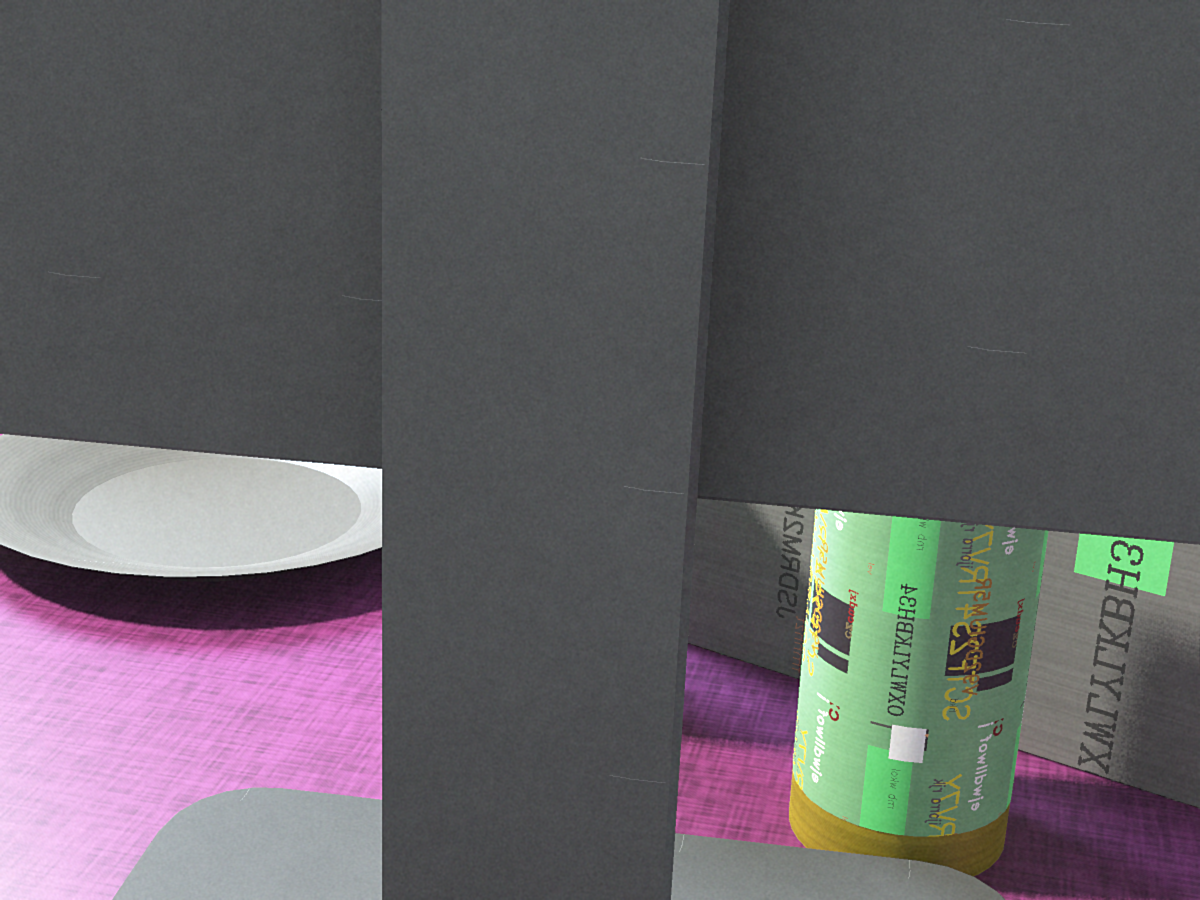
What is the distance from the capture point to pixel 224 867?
1.483ft

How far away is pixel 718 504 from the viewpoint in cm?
57.7

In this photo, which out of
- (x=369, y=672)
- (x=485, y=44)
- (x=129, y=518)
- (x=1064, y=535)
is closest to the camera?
(x=485, y=44)

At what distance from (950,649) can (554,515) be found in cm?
16.2

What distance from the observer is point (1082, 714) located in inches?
20.76

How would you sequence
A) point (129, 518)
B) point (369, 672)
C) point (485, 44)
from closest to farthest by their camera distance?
point (485, 44) < point (369, 672) < point (129, 518)

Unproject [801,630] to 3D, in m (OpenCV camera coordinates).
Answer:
(0.063, 0.057, 0.573)

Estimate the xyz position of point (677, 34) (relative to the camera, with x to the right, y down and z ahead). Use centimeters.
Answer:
(1.2, -6.7, 29.2)

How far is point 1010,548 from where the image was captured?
1.459 ft

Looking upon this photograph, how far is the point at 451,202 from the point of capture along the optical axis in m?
0.31

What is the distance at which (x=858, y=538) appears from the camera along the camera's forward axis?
1.476ft

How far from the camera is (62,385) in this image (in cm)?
35.9

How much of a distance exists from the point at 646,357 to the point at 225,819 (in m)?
0.22

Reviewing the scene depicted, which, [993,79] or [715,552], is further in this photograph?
[715,552]

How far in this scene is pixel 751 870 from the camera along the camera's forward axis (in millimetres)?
460

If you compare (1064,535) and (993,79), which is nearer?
(993,79)

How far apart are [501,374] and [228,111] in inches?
2.88

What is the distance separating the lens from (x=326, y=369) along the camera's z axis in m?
0.35

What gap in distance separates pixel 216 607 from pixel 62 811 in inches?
5.08

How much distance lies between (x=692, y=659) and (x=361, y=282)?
0.908 ft

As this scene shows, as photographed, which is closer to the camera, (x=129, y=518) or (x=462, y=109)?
(x=462, y=109)

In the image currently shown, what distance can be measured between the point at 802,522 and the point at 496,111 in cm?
28.4

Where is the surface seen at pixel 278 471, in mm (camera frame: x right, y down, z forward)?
(-127, 8, 717)
